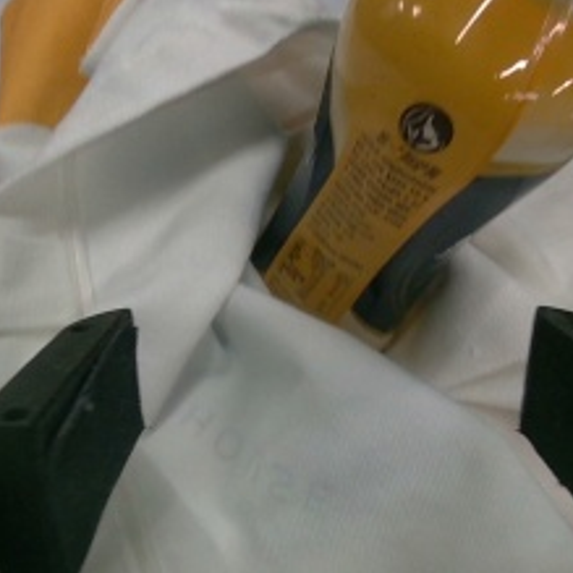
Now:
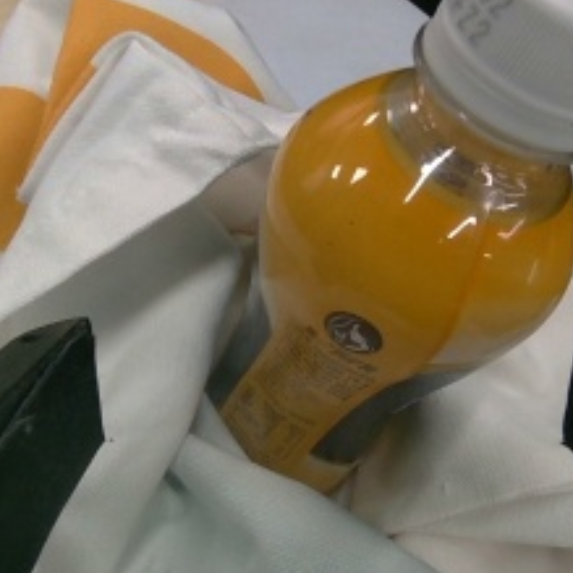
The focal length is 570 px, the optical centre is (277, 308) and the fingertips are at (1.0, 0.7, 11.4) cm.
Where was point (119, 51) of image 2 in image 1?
out of view
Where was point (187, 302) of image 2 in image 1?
[239, 169]
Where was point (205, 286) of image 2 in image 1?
[256, 158]
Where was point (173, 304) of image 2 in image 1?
[227, 170]
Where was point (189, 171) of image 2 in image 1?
[255, 34]
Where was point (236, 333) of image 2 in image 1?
[286, 197]
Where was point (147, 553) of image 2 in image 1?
[190, 401]
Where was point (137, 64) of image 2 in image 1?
out of view
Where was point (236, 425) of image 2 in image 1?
[280, 286]
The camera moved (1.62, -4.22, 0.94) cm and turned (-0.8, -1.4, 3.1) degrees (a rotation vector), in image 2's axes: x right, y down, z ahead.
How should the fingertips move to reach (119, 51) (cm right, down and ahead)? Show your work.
Match in image 1: out of view, so can't triangulate
Depth ≈ 16.8 cm
Right of the camera = (x - centre x) × depth / focal length = (119 - 277) × 16.8 / 570 = -4.7 cm
Down from the camera = (y - centre y) × depth / focal length = (51 - 308) × 16.8 / 570 = -7.6 cm
From the fingertips = (right, down, depth) - fingertips = (-4.7, -7.6, 16.8) - (1.0, 0.7, 11.4) = (-5.7, -8.3, 5.4) cm
Would closing now pinch that exact spot? no
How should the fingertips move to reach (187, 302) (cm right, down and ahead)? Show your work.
Match in image 1: (239, 169)
Lens distortion: small
With the camera's turn undone = (239, 169) rotated by (0.8, 1.4, -3.1) degrees = (245, 163)
Parallax in y = 163 - 302 = -139 px
Pixels from centre = 163 - 308 = -145 px
Depth = (focal length × move down - pixels from centre × move ahead) / parallax = (570 × (-4.22) - (-145) × 0.94) / (-139) = (-2405.4 - (-136.3)) / (-139) = -2269.1 / (-139) = 16.3 cm
Right of the camera = (x - centre x) × depth / focal length = (187 - 277) × 16.3 / 570 = -2.6 cm
Down from the camera = (y - centre y) × depth / focal length = (302 - 308) × 16.3 / 570 = -0.2 cm
From the fingertips = (right, down, depth) - fingertips = (-2.6, -0.2, 16.3) - (1.0, 0.7, 11.4) = (-3.6, -0.9, 4.9) cm
Would closing now pinch that exact spot? no
